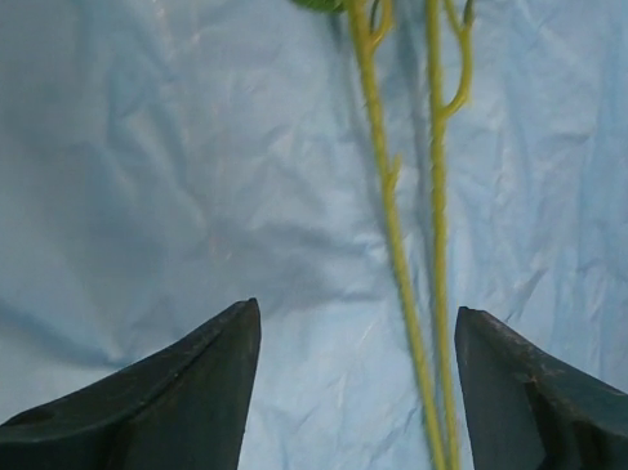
From the look of it, the surface at (383, 462) is 23.6 cm from the camera.
The camera is separated from the surface at (549, 256) by 25.0 cm.
The distance between the lens and the surface at (119, 455) is 6.7 cm.
From where the picture was taken, the surface at (0, 71) is about 15.9 cm away.
